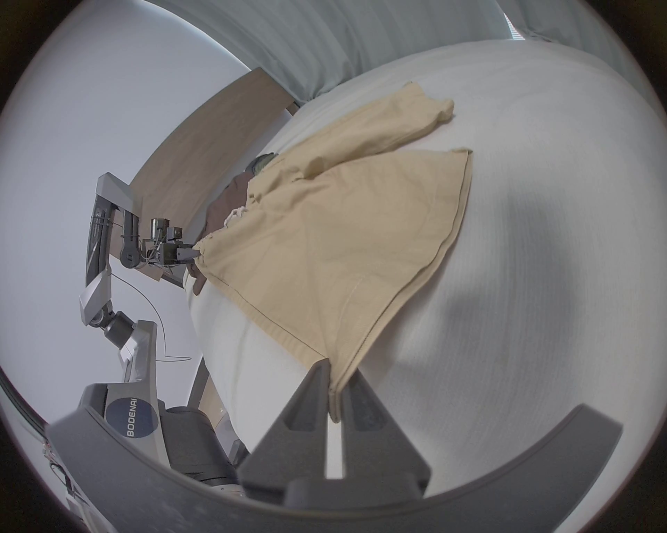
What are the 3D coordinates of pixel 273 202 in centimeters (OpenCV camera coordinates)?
(-9.1, -9.9, 26.0)

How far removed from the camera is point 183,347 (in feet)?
2.848

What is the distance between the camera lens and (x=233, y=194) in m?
0.504

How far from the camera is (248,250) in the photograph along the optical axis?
260mm

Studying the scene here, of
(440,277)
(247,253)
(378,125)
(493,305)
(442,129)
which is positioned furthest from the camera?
(247,253)

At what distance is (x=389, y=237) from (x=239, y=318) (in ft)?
0.751

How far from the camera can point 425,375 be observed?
0.090 meters

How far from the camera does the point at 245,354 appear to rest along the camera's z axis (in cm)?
19.8

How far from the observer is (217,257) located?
0.993 ft

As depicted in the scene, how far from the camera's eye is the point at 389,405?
9.4cm

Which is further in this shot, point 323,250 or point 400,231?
point 323,250

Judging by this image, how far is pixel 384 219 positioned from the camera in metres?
0.146

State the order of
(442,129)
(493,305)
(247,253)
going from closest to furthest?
(493,305)
(442,129)
(247,253)

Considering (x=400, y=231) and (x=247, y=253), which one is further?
(x=247, y=253)

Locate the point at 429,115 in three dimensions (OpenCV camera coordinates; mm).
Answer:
(116, -181, 158)

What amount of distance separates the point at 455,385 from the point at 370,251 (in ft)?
0.348

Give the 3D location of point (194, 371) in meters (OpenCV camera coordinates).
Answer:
(-0.929, 0.703, 0.925)

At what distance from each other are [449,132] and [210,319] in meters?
0.486

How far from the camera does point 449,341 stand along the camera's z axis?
0.297 feet

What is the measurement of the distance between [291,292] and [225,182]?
104.4cm

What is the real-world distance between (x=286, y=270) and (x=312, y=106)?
1075 millimetres

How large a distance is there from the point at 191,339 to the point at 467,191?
1.354 m

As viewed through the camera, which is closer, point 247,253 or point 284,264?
point 284,264
